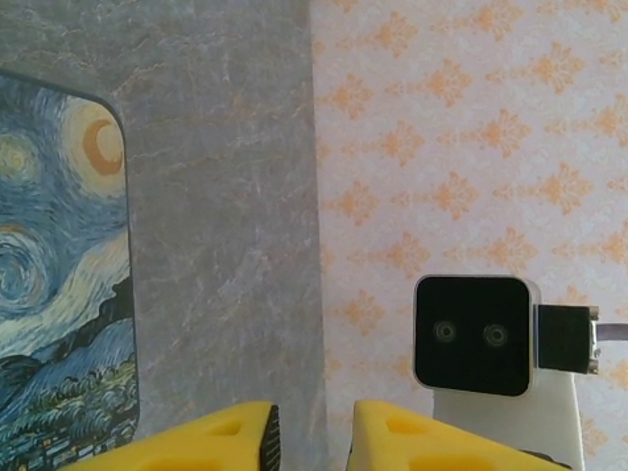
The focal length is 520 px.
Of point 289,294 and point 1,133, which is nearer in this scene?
point 1,133

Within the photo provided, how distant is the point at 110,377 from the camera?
0.588 ft

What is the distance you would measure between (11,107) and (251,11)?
374mm

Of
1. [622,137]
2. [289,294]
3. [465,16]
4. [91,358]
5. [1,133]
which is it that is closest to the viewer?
[1,133]

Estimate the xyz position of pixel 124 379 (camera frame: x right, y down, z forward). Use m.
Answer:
(-0.068, 0.052, 0.186)

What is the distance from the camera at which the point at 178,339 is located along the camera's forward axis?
346 mm

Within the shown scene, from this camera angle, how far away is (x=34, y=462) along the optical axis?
0.487ft

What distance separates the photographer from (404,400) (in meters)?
0.652

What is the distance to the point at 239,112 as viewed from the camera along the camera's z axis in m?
0.444

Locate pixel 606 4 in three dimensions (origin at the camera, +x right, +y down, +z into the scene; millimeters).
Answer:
(330, -261, 583)

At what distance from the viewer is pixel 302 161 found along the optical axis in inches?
23.09

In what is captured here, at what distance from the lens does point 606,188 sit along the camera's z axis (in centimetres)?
58.4

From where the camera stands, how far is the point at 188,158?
36.6 cm

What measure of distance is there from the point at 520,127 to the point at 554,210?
0.105 metres

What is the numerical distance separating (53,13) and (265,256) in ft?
0.901

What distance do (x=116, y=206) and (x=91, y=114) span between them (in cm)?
3.3

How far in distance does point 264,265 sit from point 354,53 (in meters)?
0.348

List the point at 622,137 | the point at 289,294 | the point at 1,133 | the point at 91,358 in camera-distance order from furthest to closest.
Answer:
the point at 622,137
the point at 289,294
the point at 91,358
the point at 1,133

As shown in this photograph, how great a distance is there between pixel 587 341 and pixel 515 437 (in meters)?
0.040

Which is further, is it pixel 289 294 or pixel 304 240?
pixel 304 240

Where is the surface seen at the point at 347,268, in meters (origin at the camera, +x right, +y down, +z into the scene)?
(0.043, 0.043, 0.677)

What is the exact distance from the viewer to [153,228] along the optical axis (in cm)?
32.6

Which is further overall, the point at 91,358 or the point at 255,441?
the point at 91,358
